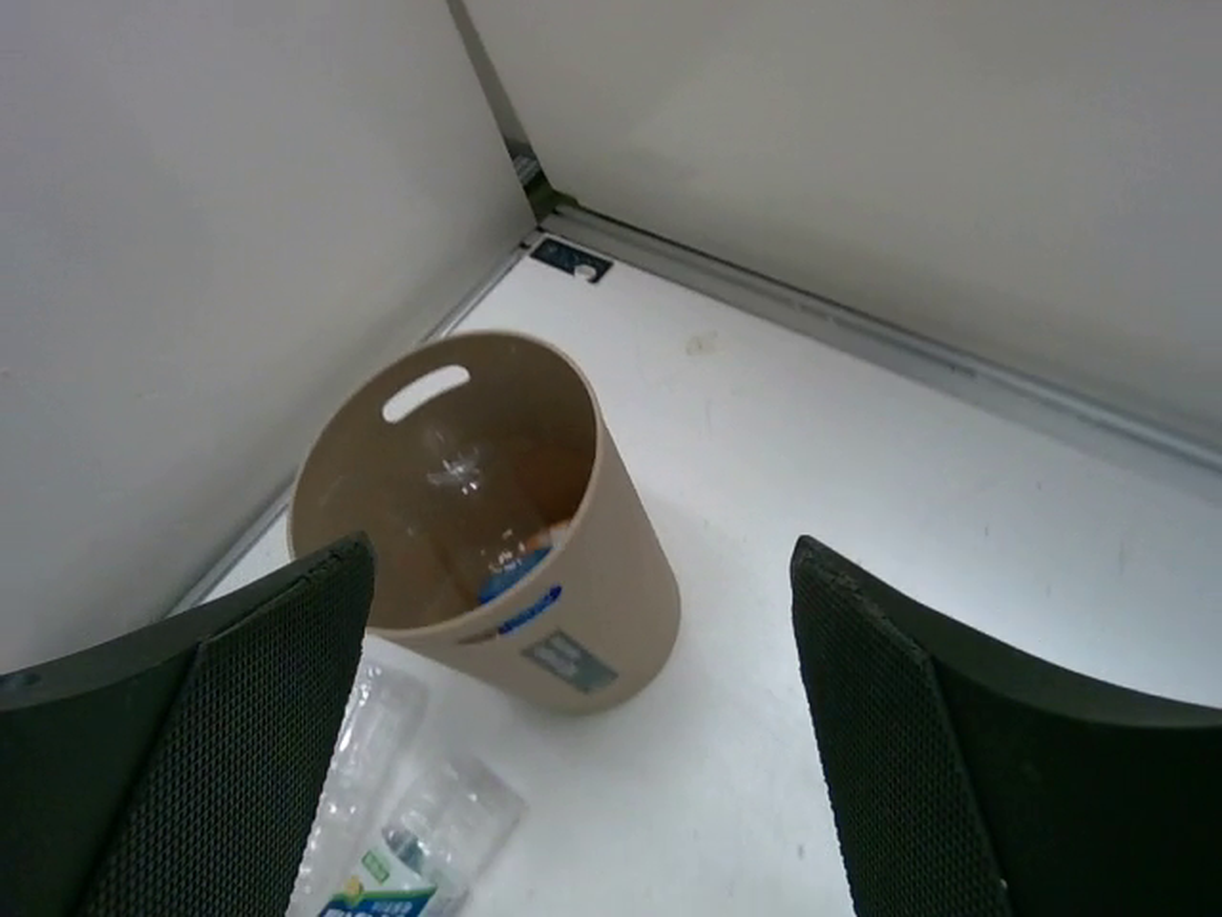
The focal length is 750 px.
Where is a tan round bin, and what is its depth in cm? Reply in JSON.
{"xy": [579, 635], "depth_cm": 43.2}
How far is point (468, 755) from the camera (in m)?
0.582
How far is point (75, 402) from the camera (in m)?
0.648
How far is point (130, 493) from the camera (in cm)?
72.6
